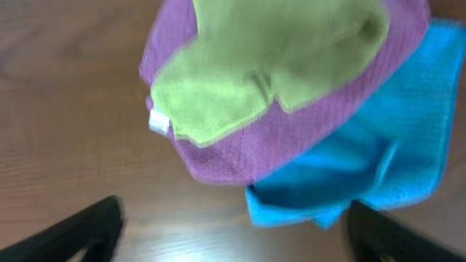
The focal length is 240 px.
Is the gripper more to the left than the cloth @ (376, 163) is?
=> yes
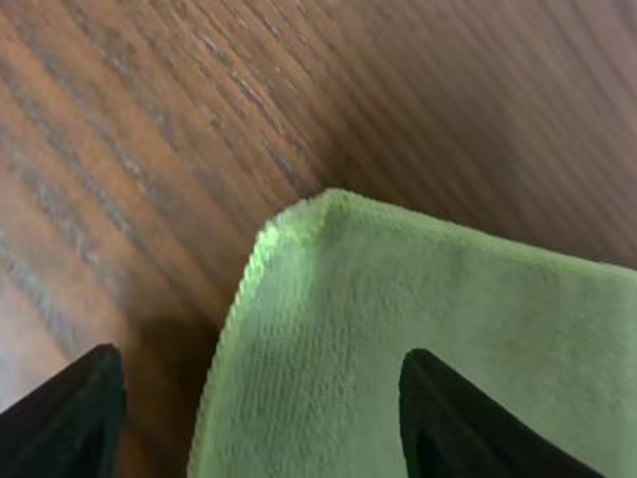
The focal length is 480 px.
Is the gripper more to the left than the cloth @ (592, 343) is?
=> yes
